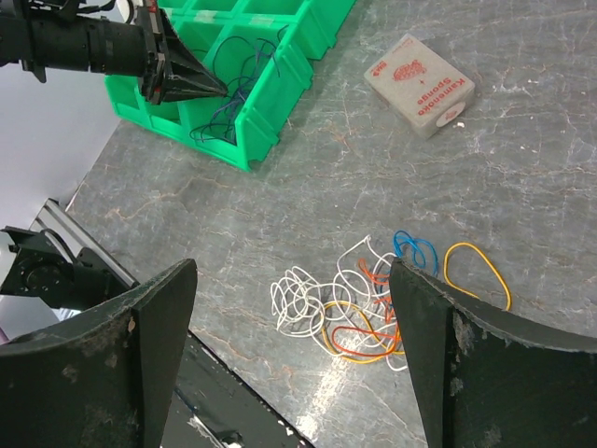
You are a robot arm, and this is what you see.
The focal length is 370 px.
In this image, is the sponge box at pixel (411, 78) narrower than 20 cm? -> yes
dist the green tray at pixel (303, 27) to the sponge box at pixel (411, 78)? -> around 15.4 cm
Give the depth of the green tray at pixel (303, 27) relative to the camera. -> around 44.7 cm
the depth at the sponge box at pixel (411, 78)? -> around 39.2 cm
